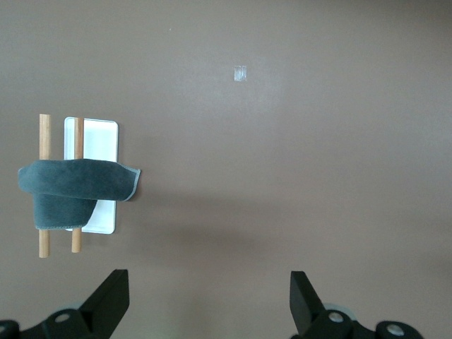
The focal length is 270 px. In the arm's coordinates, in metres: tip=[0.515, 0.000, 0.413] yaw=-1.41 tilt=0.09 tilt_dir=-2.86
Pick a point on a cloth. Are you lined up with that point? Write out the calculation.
Cloth: pixel (74, 187)
Going straight down, the gripper lands at: (221, 168)
Error right in the picture ~ -0.242 m
Error up in the picture ~ -0.009 m
Picture right, in the arm's axes = (cos(yaw), sin(yaw)) = (cos(-1.41), sin(-1.41)) = (0.160, -0.987)
Picture up, in the arm's axes = (-sin(yaw), cos(yaw)) = (0.987, 0.160)
Move = error right * picture right + error up * picture up = -0.242 * (0.160, -0.987) + (-0.009) * (0.987, 0.160) = (-0.048, 0.237) m
Target = tip + move = (0.515, 0.000) + (-0.048, 0.237) = (0.467, 0.237) m
Length of the move = sqrt((-0.048)**2 + 0.237**2) = 0.242 m
Lined up (within 0.02 m)? 0.242 >= 0.02, so no
